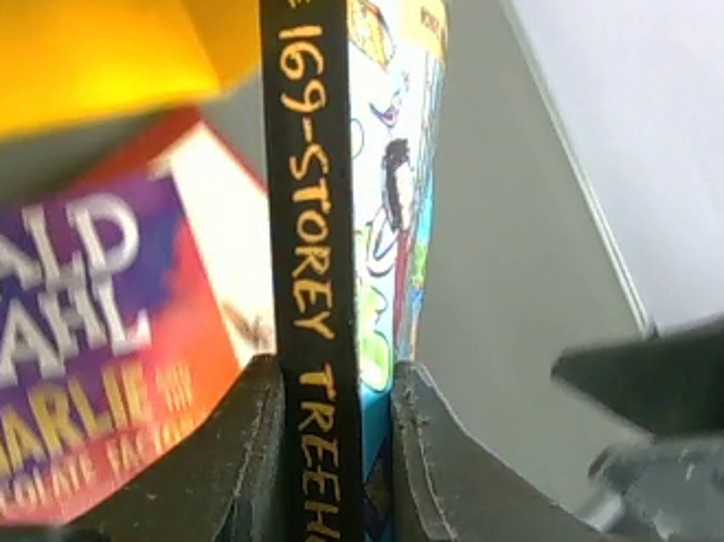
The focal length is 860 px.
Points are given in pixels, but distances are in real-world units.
[request] Report the point-to-point distance between pixel column 327, row 257 and pixel column 558, row 306. Round it.
[reply] About 58 centimeters
[request] whether pixel column 253, row 286 is farther from the viewer than pixel column 389, row 31
True or false?
[reply] True
[request] Could you figure out which of pixel column 104, row 385 and pixel column 327, row 257 is farther away?
[reply] Pixel column 104, row 385
[request] Guess how far pixel column 558, row 306 is from the lens. Round it.
[reply] About 68 centimeters
[request] farther from camera: pixel column 222, row 411 or pixel column 420, row 7?
[reply] Pixel column 420, row 7
